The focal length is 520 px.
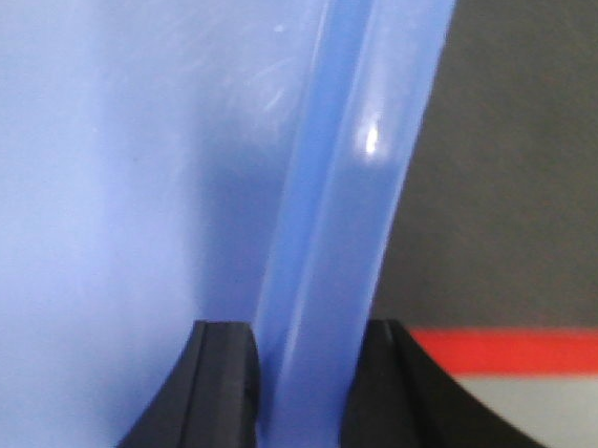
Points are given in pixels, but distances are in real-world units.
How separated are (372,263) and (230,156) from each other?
62 mm

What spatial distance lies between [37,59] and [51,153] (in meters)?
0.03

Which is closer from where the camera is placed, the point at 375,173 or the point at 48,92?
the point at 375,173

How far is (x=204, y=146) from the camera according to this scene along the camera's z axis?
15.1 cm

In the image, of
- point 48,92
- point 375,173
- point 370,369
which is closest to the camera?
point 370,369

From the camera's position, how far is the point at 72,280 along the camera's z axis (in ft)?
0.49

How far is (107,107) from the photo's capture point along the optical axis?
0.477 feet

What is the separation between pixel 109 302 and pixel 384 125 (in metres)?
0.09

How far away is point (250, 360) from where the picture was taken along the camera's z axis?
0.10 metres

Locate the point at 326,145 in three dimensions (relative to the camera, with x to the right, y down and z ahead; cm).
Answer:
(0.7, -2.1, 13.6)

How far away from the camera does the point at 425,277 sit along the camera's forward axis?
0.21 m

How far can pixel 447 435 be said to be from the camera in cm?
7.0

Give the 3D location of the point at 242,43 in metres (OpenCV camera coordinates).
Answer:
(-0.016, -0.053, 0.150)

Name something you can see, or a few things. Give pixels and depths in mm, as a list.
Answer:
- tray floor (94, 170): 147 mm

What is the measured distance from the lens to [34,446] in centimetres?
15.1

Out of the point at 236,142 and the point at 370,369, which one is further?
the point at 236,142

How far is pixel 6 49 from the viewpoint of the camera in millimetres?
139

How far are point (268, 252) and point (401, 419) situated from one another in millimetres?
84
